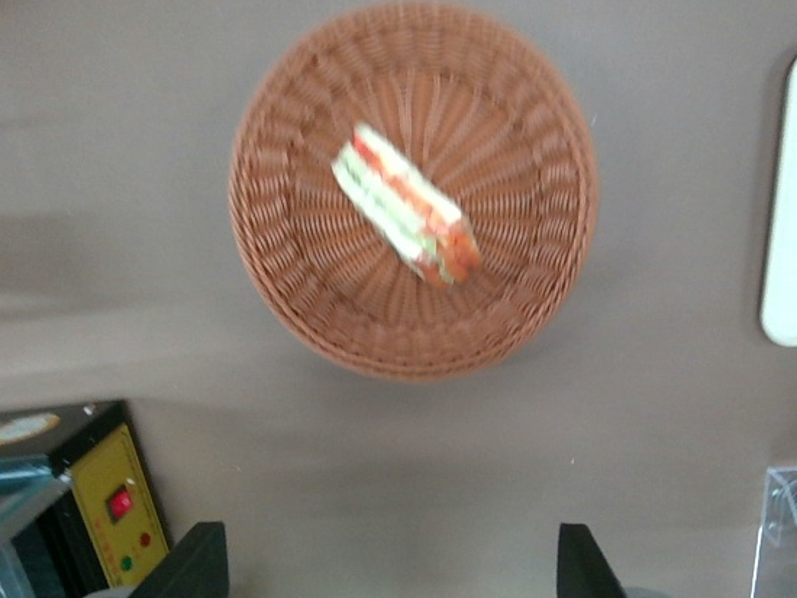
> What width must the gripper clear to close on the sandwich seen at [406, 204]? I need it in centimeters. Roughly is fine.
~5cm.
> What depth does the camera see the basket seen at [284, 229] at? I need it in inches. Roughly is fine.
~19in.
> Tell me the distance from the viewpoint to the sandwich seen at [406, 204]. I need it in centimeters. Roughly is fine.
~39cm.
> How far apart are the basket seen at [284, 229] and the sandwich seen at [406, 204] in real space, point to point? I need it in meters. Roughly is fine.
~0.14m.
